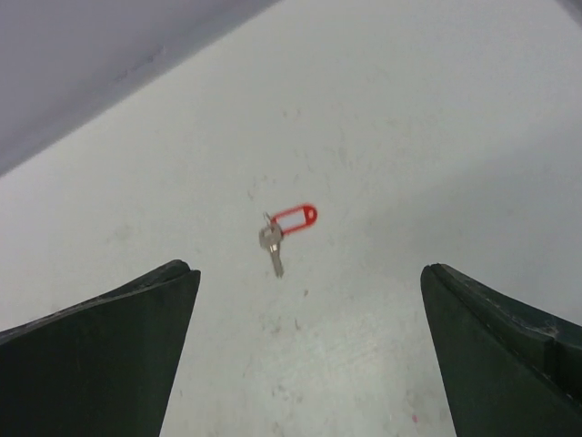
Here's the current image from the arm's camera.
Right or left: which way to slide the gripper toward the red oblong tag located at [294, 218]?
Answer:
left
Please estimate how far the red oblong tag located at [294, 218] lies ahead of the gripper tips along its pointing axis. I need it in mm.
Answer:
165
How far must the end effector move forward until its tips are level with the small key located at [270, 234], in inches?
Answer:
6.2
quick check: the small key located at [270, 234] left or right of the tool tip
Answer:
left
